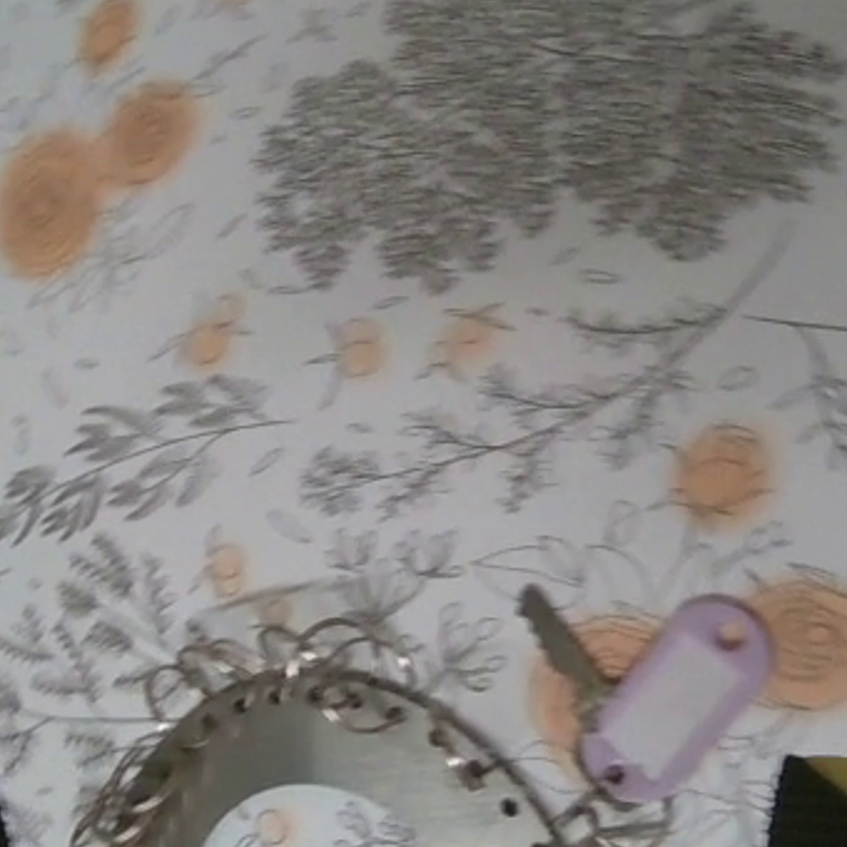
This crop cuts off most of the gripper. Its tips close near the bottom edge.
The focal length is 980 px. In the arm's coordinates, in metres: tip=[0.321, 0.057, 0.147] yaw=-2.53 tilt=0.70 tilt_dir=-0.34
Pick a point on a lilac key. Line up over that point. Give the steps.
Lilac key: pixel (666, 696)
Spot straight below the gripper: (652, 661)
Offset right in the image ≈ 0.003 m
Offset up in the image ≈ -0.008 m
Image right, in the arm's axes = (cos(yaw), sin(yaw)) = (cos(-2.53), sin(-2.53)) = (-0.819, -0.574)
Image up, in the arm's axes = (-sin(yaw), cos(yaw)) = (0.574, -0.819)
Move = offset right · image right + offset up · image up = 0.003 · (-0.819, -0.574) + (-0.008) · (0.574, -0.819) = (-0.007, 0.005) m
New position = tip + move = (0.321, 0.057) + (-0.007, 0.005) = (0.314, 0.062) m
Length of the move = √((-0.007)² + 0.005²) = 0.009 m
Lined up before moving (within 0.02 m)? 0.009 < 0.02, so yes
